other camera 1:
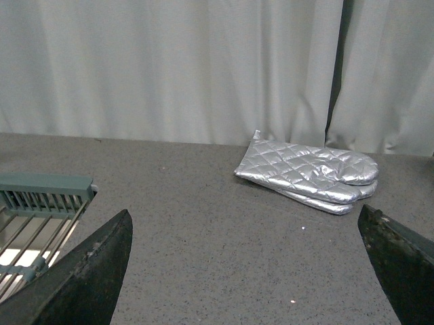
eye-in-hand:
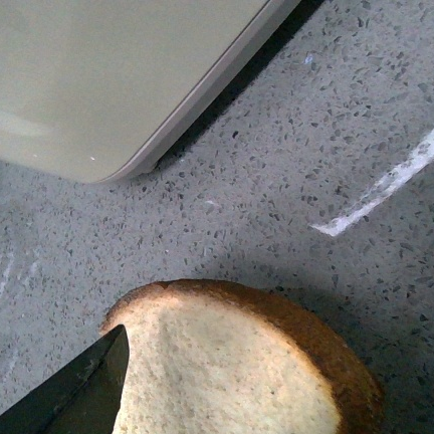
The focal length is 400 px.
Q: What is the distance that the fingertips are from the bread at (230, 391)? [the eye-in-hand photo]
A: 19 millimetres
